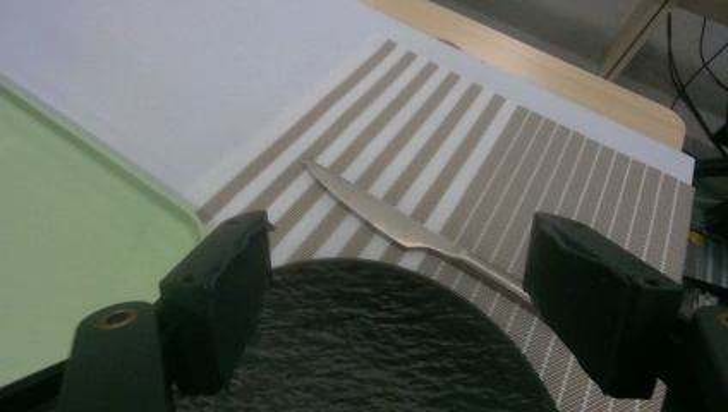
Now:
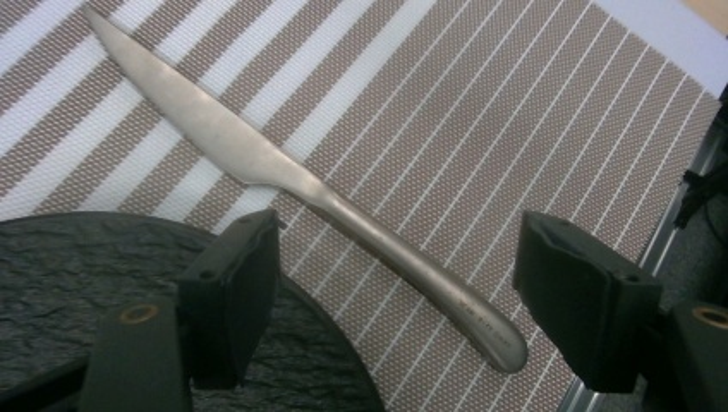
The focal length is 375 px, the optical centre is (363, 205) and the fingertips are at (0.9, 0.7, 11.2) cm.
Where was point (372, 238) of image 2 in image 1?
[492, 276]
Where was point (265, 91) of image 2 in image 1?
[408, 194]
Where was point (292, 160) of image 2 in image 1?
[432, 231]
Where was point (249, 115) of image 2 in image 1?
[401, 207]
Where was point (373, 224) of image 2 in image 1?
[490, 268]
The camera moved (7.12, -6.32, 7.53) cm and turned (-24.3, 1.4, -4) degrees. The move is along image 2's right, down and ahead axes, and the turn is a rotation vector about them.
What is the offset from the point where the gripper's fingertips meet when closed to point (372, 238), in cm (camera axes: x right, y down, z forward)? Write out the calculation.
Match in image 1: (492, 276)
Lens distortion: small
Without the rotation = (492, 276) rotated by (24.3, -1.4, 4) degrees = (483, 123)
Shift in y = 123 - 238 = -115 px
Pixels from centre = 123 - 205 = -82 px
Depth = (focal length * move down - pixels from centre * move ahead) / shift = (375 * (-6.32) - (-82) * 7.53) / (-115) = (-2370 - (-617.46)) / (-115) = -1752.54 / (-115) = 15.2 cm
Right of the camera = (x - centre x) * depth / focal length = (372 - 363) * 15.2 / 375 = 0.4 cm
Down from the camera = (y - centre y) * depth / focal length = (238 - 205) * 15.2 / 375 = 1.3 cm
Offset = (right, down, depth) - fingertips = (0.4, 1.3, 15.2) - (0.9, 0.7, 11.2) = (-0.5, 0.6, 4.0) cm
Between the fingers? no
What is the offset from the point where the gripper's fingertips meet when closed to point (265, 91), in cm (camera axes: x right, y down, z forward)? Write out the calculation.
Match in image 1: (408, 194)
Lens distortion: small
Without the rotation = (408, 194) rotated by (24.3, -1.4, 4) degrees = (410, 26)
Shift in x = 410 - 265 = 145 px
Pixels from centre = 410 - 363 = 47 px
Depth = (focal length * move right - pixels from centre * move ahead) / shift = (375 * 7.12 - 47 * 7.53) / 145 = (2670 - 353.91) / 145 = 2316.09 / 145 = 16.0 cm
Right of the camera = (x - centre x) * depth / focal length = (265 - 363) * 16.0 / 375 = -4.2 cm
Down from the camera = (y - centre y) * depth / focal length = (91 - 205) * 16.0 / 375 = -4.9 cm
Offset = (right, down, depth) - fingertips = (-4.2, -4.9, 16.0) - (0.9, 0.7, 11.2) = (-5.1, -5.6, 4.8) cm
Between the fingers? no
